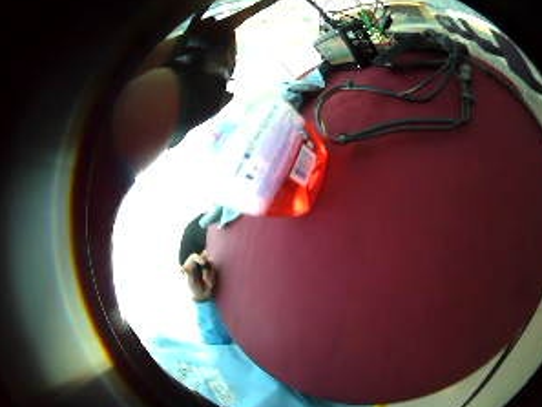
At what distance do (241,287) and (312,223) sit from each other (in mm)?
151

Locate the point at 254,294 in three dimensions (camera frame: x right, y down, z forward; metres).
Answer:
(-0.027, 0.117, 0.160)

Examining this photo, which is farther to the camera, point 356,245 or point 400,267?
point 356,245

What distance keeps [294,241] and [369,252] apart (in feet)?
0.251

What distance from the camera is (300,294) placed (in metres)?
0.110

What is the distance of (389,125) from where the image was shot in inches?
3.18

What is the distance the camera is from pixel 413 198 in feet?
0.208

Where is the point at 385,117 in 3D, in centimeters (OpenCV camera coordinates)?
(11.5, -9.8, 9.9)

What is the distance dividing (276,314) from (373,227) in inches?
5.19

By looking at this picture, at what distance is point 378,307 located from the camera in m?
0.055

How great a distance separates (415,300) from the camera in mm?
39

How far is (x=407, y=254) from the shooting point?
55 millimetres

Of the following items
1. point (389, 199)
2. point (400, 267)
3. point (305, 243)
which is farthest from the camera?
point (305, 243)

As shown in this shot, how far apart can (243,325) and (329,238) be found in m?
0.183

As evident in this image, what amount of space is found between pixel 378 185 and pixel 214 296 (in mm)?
375

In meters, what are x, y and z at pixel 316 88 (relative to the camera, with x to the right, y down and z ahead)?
(0.076, -0.239, 0.220)

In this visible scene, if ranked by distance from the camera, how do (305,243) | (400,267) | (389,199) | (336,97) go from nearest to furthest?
1. (400,267)
2. (389,199)
3. (305,243)
4. (336,97)

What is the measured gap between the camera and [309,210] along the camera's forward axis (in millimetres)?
139

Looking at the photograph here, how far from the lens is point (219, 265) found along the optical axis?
0.290 m

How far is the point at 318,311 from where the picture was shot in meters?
0.088

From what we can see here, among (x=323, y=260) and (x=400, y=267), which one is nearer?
(x=400, y=267)

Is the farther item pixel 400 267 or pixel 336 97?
pixel 336 97

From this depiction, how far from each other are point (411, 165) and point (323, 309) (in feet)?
0.457
